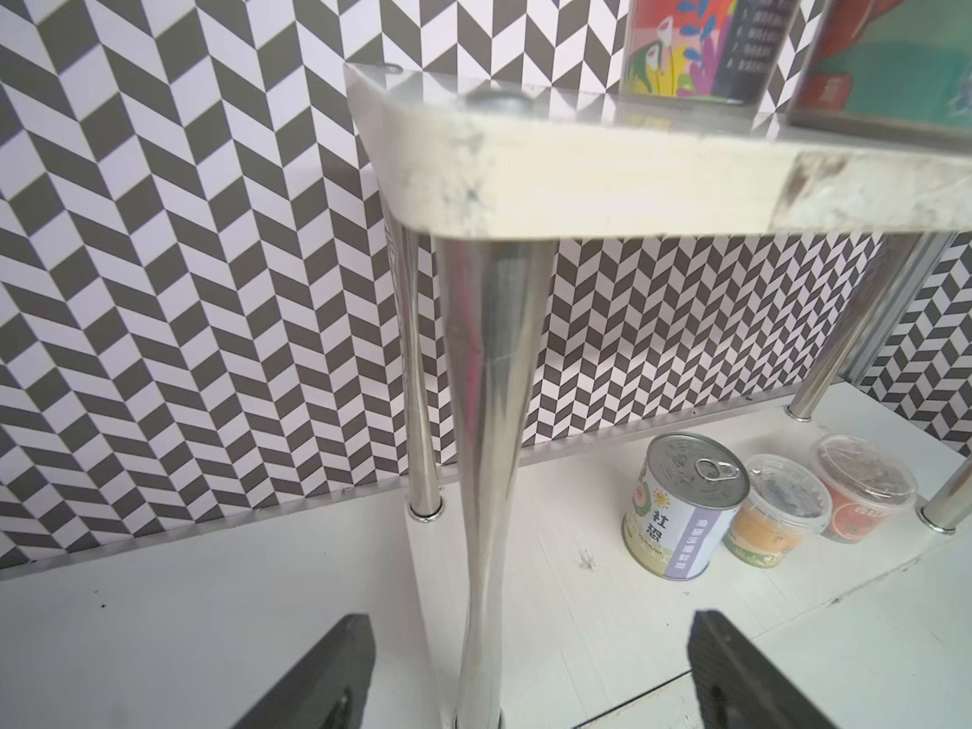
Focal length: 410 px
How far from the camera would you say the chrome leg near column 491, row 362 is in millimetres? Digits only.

87

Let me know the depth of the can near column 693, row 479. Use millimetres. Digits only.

294

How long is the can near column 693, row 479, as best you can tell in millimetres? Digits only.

107

